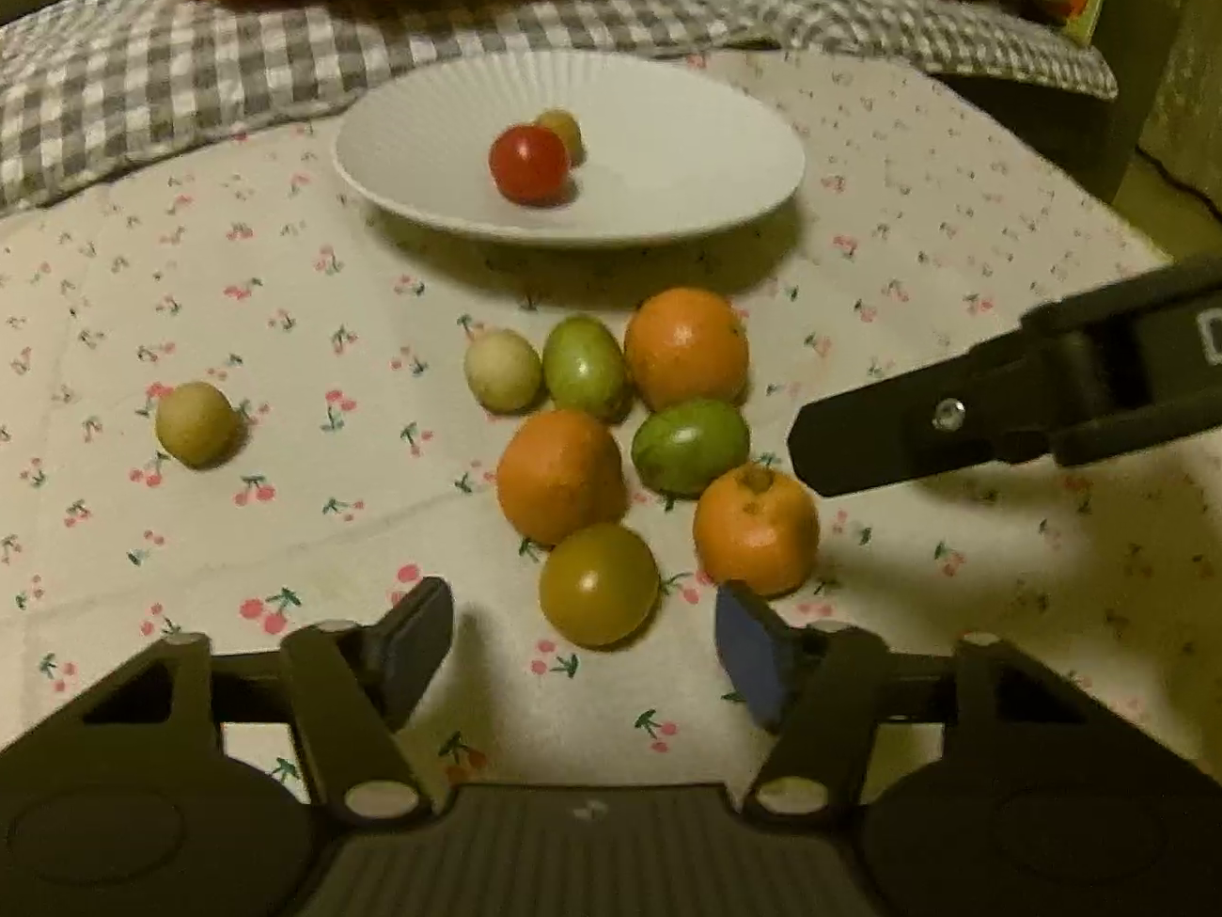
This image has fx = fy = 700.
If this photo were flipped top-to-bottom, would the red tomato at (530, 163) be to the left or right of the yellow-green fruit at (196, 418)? right
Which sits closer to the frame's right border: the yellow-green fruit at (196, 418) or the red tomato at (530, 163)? the red tomato
